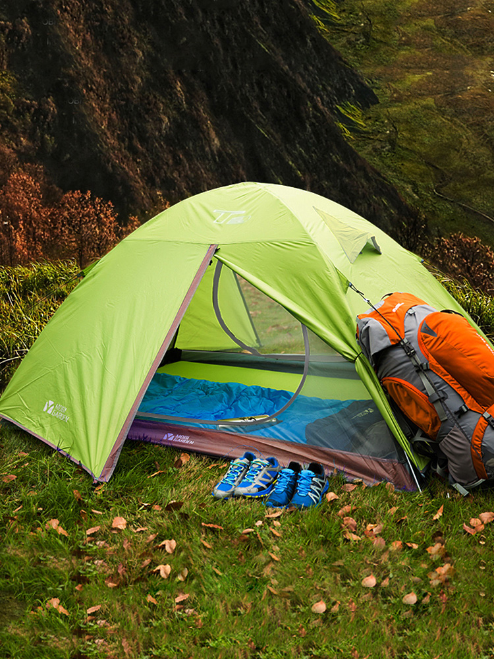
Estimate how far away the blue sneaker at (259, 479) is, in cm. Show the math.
Opposite edges: (272, 457), (248, 496)
Actual size parallel to the image plane ≈ 25.8 cm
Apparent size = √((272 - 248)² + (496 - 457)²) = 46 px
Focal length ≈ 530 px
Distance from the camera = focal length · actual size / apparent size = 530 · 25.8 / 46 = 297.3 cm
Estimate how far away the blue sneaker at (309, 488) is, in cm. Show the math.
Opposite edges: (314, 462), (300, 508)
Actual size parallel to the image plane ≈ 25.8 cm
Apparent size = √((314 - 300)² + (508 - 462)²) = 48 px
Distance from the camera = focal length · actual size / apparent size = 530 · 25.8 / 48 = 284.9 cm
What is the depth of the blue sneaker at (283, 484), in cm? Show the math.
Opposite edges: (296, 461), (275, 507)
Actual size parallel to the image plane ≈ 26.7 cm
Apparent size = √((296 - 275)² + (507 - 461)²) = 51 px
Distance from the camera = focal length · actual size / apparent size = 530 · 26.7 / 51 = 277.5 cm
